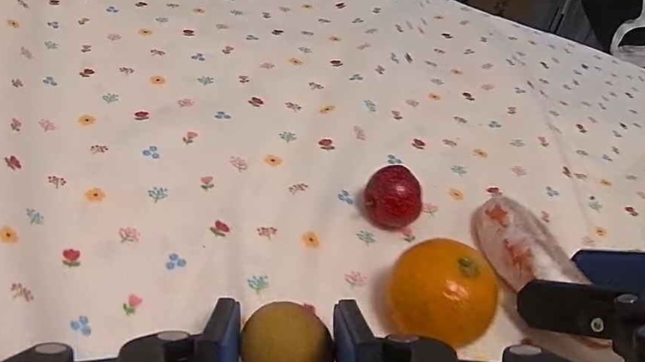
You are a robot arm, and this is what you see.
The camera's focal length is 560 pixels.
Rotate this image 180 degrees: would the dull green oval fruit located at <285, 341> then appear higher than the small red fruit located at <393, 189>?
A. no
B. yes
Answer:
B
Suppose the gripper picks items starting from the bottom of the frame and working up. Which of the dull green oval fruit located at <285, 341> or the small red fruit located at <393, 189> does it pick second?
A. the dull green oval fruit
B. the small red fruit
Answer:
B
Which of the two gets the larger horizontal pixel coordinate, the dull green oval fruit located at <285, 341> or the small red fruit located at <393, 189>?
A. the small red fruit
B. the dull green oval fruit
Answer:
A
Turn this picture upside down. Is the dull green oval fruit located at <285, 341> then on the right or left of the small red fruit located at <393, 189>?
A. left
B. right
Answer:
B
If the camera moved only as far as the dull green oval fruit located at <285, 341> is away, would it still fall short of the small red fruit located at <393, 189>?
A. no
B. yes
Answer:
B
